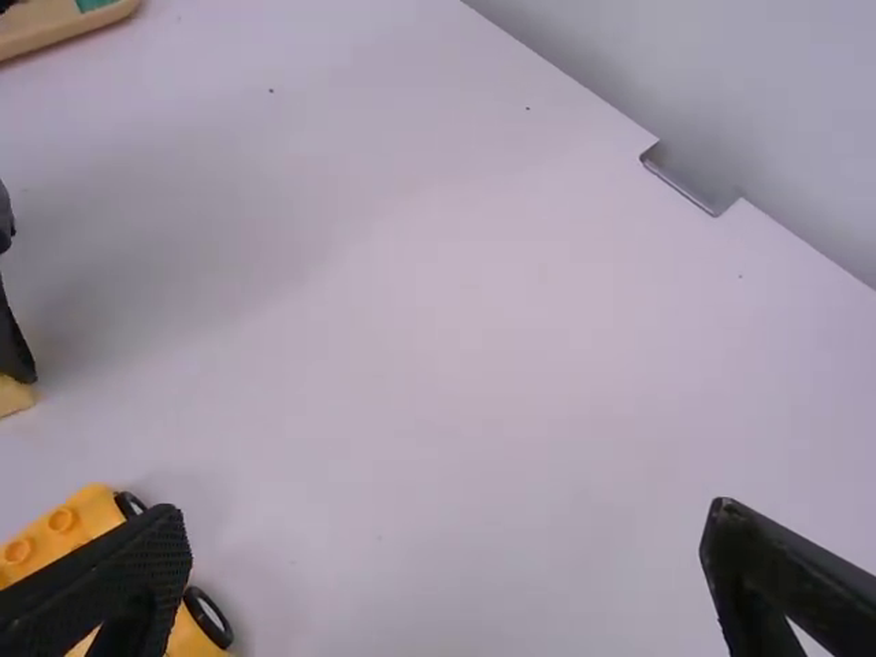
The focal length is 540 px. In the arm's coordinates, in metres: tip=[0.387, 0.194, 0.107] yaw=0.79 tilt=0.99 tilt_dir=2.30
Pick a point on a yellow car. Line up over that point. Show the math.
Yellow car: at (201, 633)
Where the gripper would land: (414, 598)
Error right in the picture: about -0.076 m
Error up in the picture: about -0.013 m
Picture right, in the arm's axes = (cos(yaw), sin(yaw)) = (cos(0.79), sin(0.79)) = (0.704, 0.710)
Picture up, in the arm's axes = (-sin(yaw), cos(yaw)) = (-0.710, 0.704)
Move = error right * picture right + error up * picture up = -0.076 * (0.704, 0.710) + (-0.013) * (-0.710, 0.704) = (-0.044, -0.063) m
Target = tip + move = (0.387, 0.194) + (-0.044, -0.063) = (0.343, 0.131) m
Distance to move = sqrt((-0.044)^2 + (-0.063)^2) = 0.077 m
Lined up to begin with (within 0.02 m)? 0.077 >= 0.02, so no
